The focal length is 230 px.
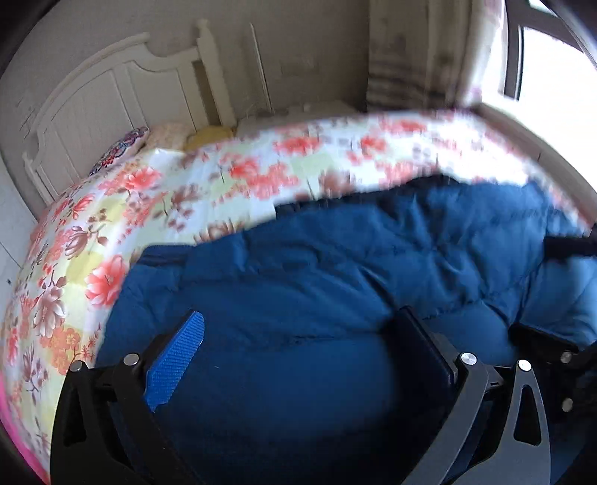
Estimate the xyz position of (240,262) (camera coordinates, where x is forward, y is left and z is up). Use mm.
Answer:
(146, 39, -10)

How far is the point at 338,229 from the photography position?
0.469ft

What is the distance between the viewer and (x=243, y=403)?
3.77 inches

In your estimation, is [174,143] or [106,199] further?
[174,143]

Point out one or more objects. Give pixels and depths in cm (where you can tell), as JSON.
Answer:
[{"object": "floral sheet", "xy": [123, 209], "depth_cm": 28.3}, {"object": "white headboard", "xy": [112, 93]}, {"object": "large blue quilted jacket", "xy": [306, 269], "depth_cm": 13.3}, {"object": "bright window", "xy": [552, 56]}]

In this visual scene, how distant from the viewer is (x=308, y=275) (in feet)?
0.42

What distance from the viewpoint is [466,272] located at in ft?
0.36

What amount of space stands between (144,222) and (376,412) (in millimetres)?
337

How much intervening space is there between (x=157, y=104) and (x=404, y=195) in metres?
1.14

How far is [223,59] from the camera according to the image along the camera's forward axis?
2.353 feet

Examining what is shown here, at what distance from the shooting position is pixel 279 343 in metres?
0.12

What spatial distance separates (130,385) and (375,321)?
115 mm

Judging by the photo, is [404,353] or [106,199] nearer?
[404,353]

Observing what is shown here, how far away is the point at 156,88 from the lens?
0.70m

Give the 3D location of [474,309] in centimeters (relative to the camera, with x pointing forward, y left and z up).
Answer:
(10.7, -10.6, -3.8)

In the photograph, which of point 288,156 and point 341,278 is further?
point 288,156

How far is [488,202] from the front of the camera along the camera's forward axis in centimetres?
13.1

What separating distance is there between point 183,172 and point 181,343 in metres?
0.34
